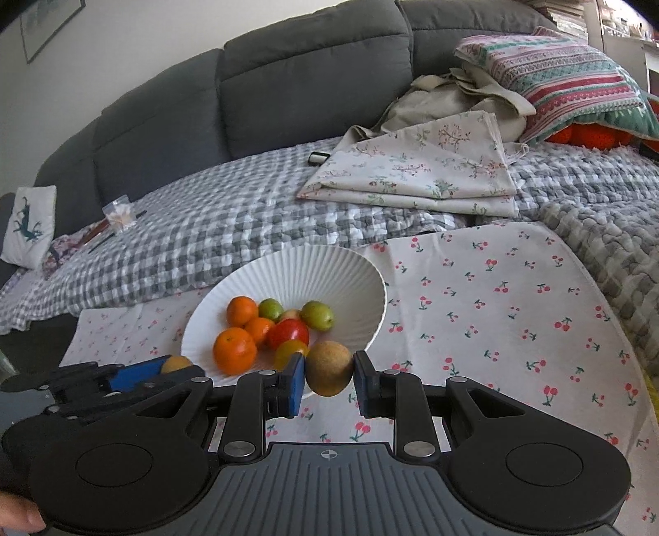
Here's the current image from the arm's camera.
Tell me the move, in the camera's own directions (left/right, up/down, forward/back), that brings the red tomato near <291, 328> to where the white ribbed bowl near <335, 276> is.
Right: 4.0 cm, up: 4.9 cm, forward: 5.9 cm
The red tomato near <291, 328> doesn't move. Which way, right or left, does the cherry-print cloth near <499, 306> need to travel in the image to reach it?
Left
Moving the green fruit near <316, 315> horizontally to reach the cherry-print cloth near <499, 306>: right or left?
Right
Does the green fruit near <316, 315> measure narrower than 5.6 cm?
Yep
